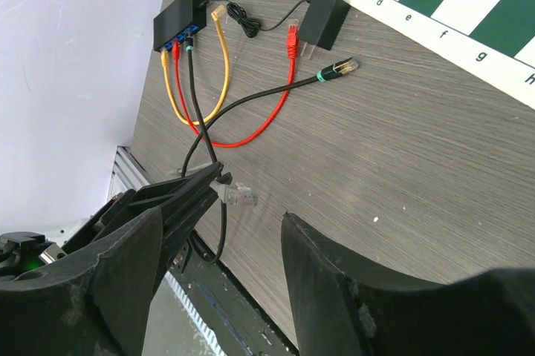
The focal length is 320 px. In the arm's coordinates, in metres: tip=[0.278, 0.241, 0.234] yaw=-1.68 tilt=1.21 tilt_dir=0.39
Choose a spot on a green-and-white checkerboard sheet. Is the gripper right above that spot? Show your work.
Green-and-white checkerboard sheet: at (479, 33)
Going straight down, the gripper lands at: (412, 210)
Offset right in the picture ~ 0.056 m
Offset up in the picture ~ 0.139 m
Picture right, in the arm's axes = (cos(yaw), sin(yaw)) = (cos(-1.68), sin(-1.68)) = (-0.109, -0.994)
Picture up, in the arm's axes = (-sin(yaw), cos(yaw)) = (0.994, -0.109)
Move = offset right * picture right + offset up * picture up = 0.056 * (-0.109, -0.994) + 0.139 * (0.994, -0.109) = (0.132, -0.071) m
Target = tip + move = (0.278, 0.241) + (0.132, -0.071) = (0.410, 0.170) m
Distance to move = sqrt(0.132**2 + (-0.071)**2) = 0.150 m
Lined up (within 0.02 m)? 0.150 >= 0.02, so no
